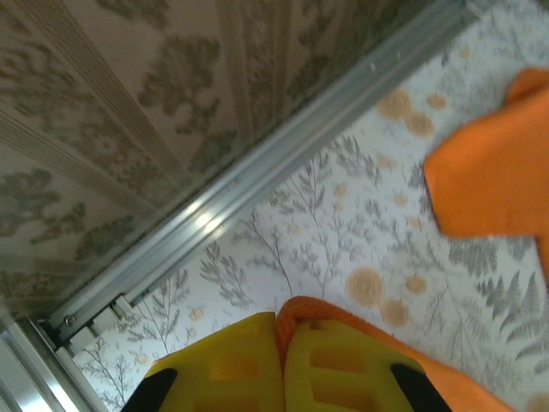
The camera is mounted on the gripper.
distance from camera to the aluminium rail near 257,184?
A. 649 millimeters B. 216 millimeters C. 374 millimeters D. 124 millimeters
C
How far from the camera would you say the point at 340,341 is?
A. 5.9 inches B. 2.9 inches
B
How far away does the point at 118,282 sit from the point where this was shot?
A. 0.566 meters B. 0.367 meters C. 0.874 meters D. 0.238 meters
B
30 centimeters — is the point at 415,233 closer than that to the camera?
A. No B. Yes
A
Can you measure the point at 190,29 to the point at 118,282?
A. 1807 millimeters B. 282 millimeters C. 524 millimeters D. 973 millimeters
B
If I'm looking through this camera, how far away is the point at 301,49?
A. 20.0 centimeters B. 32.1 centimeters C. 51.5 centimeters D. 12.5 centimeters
B
